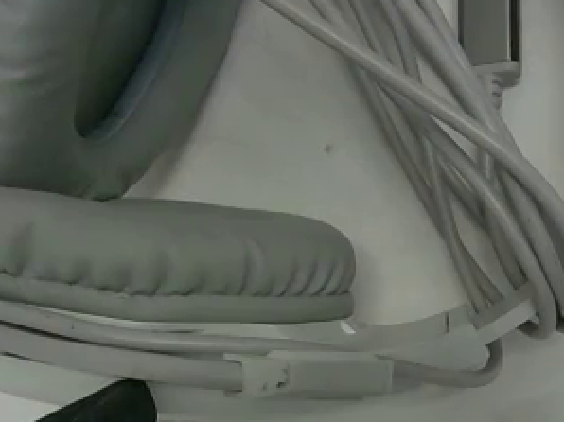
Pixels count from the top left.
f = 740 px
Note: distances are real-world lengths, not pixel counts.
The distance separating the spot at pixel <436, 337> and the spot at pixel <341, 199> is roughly 8 centimetres.
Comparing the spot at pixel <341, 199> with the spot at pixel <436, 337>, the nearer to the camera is the spot at pixel <436, 337>.
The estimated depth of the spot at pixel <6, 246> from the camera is 15 centimetres.
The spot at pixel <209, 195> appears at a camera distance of 25 centimetres.
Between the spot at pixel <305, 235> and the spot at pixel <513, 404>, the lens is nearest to the spot at pixel <305, 235>.
